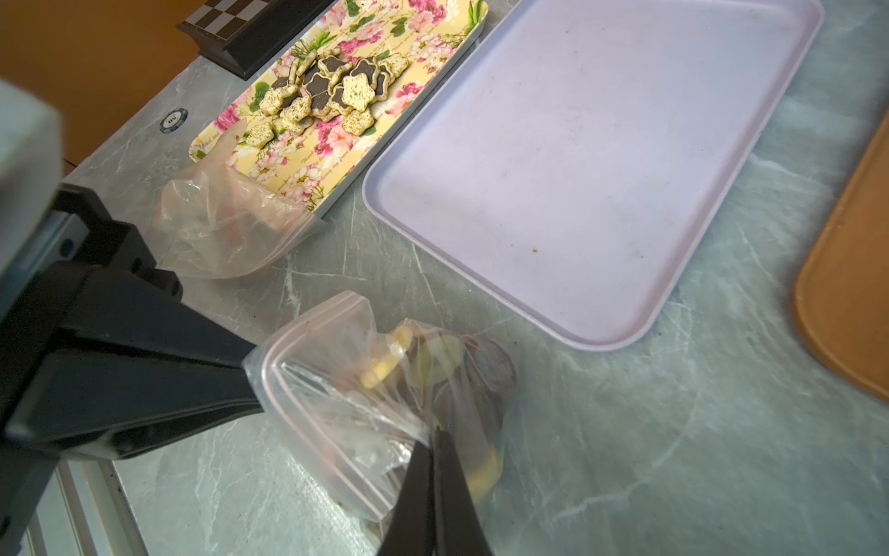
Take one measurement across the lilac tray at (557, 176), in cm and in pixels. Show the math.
Actual size: about 23.4 cm
Opposite edges: (479, 47), (726, 192)
Size in the image = sqrt((726 - 479)^2 + (192 - 47)^2) = 286 px
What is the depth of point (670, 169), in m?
0.207
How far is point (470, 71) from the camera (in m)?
0.297
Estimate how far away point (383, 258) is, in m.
0.238
